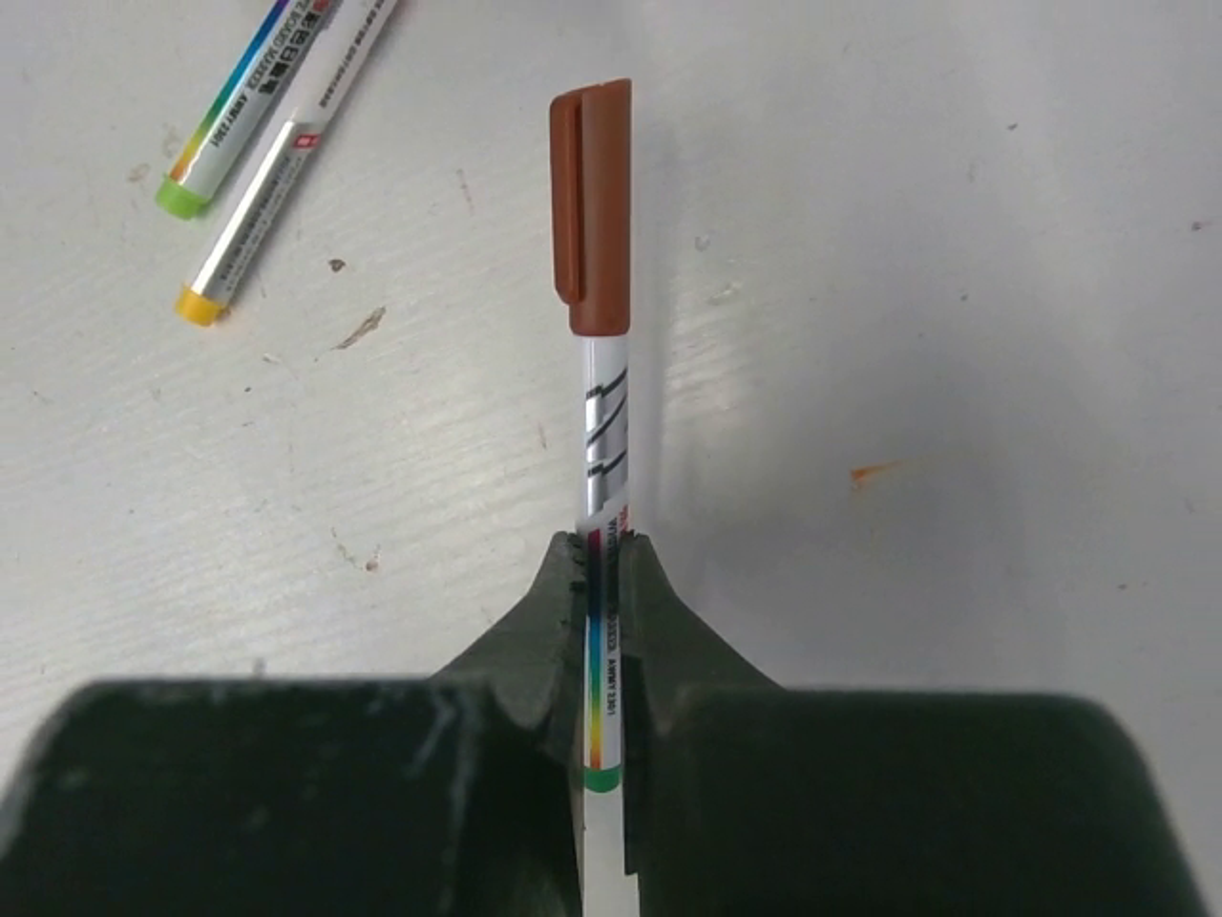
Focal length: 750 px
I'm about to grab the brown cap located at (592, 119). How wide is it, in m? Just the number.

0.013

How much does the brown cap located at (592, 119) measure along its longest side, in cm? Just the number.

3.9

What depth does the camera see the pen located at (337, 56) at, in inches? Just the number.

6.5

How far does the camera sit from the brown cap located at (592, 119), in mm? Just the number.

117

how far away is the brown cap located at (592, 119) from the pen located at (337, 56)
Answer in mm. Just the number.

83

